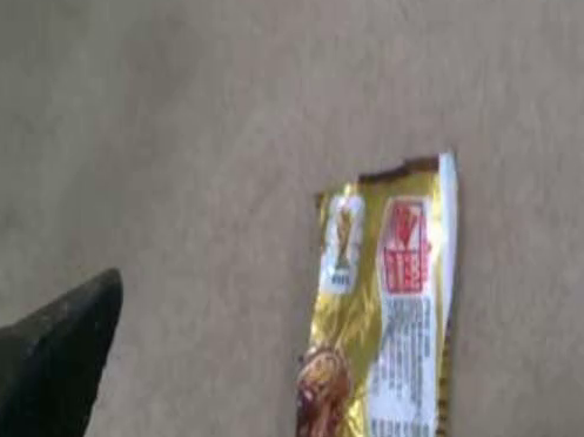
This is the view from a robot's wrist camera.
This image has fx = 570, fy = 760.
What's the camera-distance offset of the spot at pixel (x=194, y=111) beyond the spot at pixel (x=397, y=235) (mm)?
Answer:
39 millimeters
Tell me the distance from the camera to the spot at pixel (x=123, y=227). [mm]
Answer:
273 millimeters
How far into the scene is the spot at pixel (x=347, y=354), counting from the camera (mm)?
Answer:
236 millimeters
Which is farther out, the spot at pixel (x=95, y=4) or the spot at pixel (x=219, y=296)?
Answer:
the spot at pixel (x=95, y=4)
